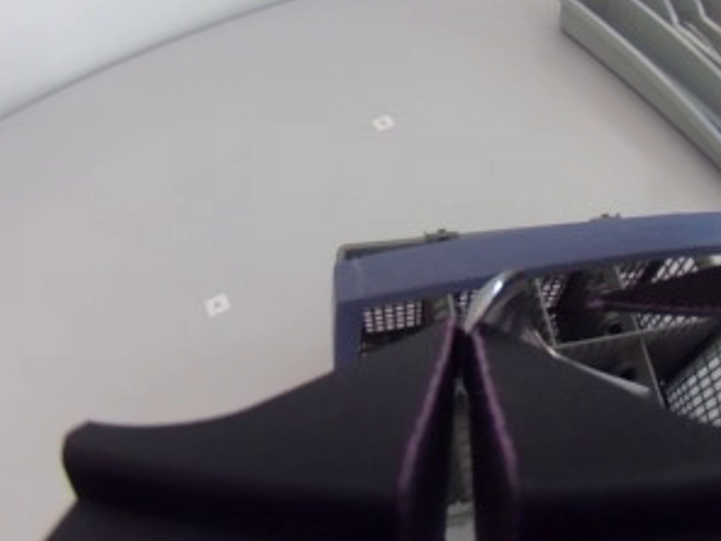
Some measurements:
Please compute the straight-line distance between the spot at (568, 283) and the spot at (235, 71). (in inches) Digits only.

17

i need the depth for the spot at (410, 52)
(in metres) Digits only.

0.58

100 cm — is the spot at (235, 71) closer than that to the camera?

Yes.

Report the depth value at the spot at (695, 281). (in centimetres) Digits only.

11

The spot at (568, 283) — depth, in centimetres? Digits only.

34

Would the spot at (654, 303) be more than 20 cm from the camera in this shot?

No.

